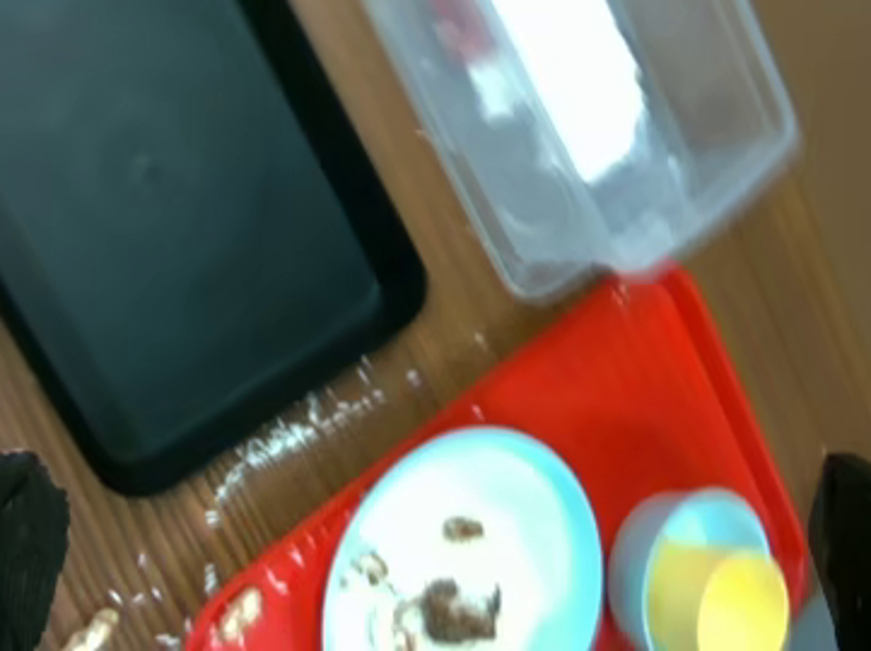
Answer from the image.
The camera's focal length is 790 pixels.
**Is the black tray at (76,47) leftward or rightward of the gripper?**
left

**Project the fingertip-to-black tray vector onto the approach axis: how long is it? [cm]**
That'd be 30.8 cm.

